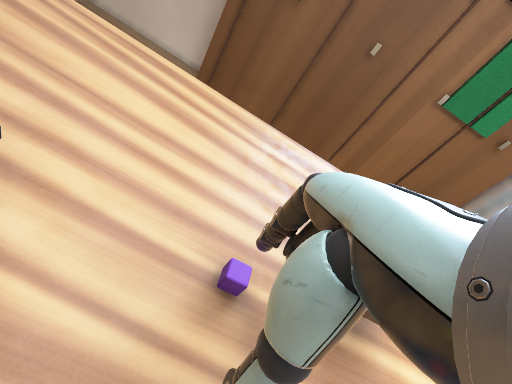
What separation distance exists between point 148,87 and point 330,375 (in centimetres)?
37.3

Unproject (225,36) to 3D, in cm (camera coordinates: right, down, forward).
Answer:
(-18.4, -93.8, 166.1)

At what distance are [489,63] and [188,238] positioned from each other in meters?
1.91

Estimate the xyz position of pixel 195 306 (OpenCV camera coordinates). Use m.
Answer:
(-0.045, 0.085, 0.205)

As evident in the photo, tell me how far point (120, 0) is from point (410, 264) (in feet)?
7.55

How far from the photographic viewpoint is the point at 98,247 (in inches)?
7.77

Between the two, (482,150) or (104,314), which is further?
(482,150)

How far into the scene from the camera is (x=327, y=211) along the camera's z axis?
0.10 meters

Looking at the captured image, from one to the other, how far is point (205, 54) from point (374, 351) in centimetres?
198.5

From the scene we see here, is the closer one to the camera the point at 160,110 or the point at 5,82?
the point at 5,82

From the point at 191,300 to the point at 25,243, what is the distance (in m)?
0.11

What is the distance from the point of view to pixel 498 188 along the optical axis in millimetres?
178

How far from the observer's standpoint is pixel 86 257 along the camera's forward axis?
0.19 metres

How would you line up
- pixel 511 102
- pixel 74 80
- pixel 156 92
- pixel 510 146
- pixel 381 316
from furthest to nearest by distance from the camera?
pixel 510 146
pixel 511 102
pixel 156 92
pixel 74 80
pixel 381 316

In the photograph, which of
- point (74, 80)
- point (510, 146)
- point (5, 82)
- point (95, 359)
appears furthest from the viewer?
point (510, 146)

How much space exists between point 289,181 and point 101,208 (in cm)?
23.5

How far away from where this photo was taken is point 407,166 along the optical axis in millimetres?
1920

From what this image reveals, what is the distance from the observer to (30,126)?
234mm

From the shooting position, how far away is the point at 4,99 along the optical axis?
238mm

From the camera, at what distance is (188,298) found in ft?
0.68

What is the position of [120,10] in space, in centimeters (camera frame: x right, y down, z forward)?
(-88.9, -119.0, 180.6)

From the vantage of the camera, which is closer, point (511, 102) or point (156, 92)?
point (156, 92)

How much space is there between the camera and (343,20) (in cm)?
149.5
